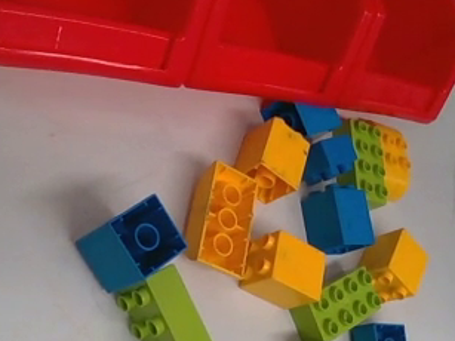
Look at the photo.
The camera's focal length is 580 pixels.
**Question:** Shifting my gaze from the blue square brick at (338, 226) to the blue lego at (141, 240) in this shot, do my eyes move left or right? Return JSON.
**Answer:** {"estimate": "left"}

**Question:** To make the blue square brick at (338, 226)'s bounding box enclose the lime long brick at (168, 323) as well, do you extend it on the right or left side? Return JSON.
**Answer:** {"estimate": "left"}

**Question:** If the camera pans left, does the blue lego at (141, 240) leave the frame later or earlier than whatever is at the centre right now? Return JSON.
**Answer:** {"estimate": "later"}

